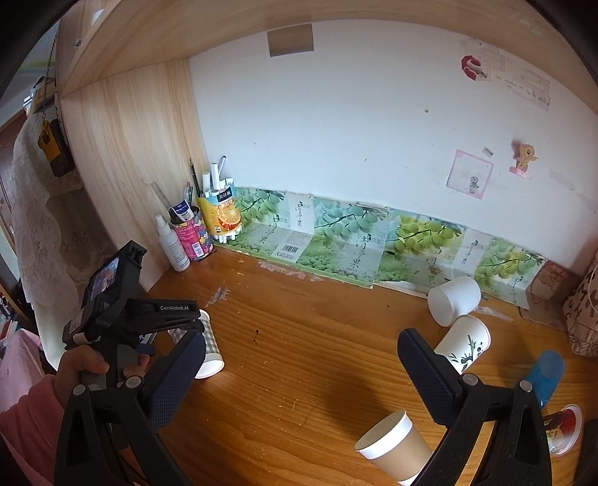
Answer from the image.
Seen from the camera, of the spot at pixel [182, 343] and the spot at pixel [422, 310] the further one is the spot at pixel [422, 310].
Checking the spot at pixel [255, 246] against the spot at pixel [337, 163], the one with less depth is the spot at pixel [337, 163].
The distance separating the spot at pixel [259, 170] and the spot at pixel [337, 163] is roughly 0.17 m.
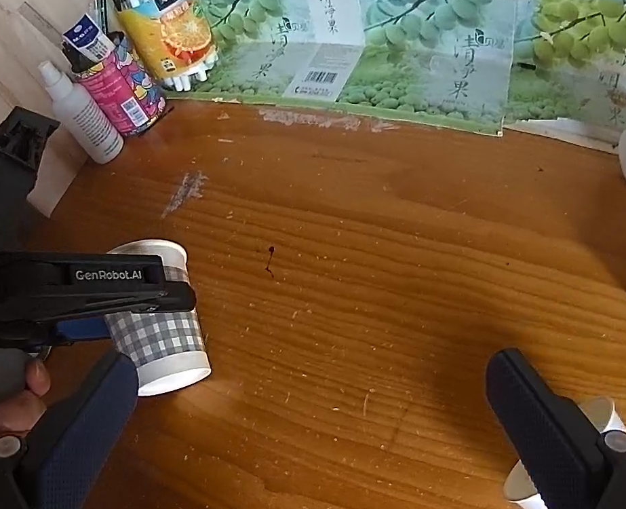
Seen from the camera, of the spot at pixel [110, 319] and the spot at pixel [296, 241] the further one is the spot at pixel [296, 241].
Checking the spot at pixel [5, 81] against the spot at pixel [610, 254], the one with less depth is the spot at pixel [610, 254].
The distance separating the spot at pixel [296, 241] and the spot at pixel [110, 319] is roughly 0.14 m.
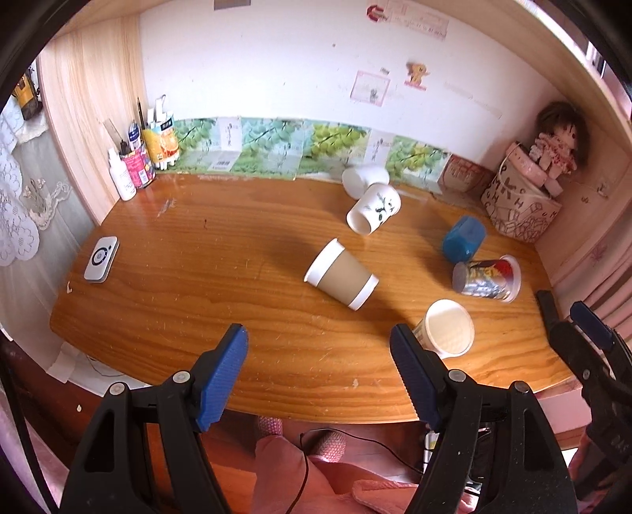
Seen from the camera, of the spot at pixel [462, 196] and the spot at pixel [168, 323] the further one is the spot at pixel [462, 196].
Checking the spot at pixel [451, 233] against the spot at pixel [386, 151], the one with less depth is the spot at pixel [451, 233].
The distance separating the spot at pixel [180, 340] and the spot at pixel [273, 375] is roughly 0.14 m.
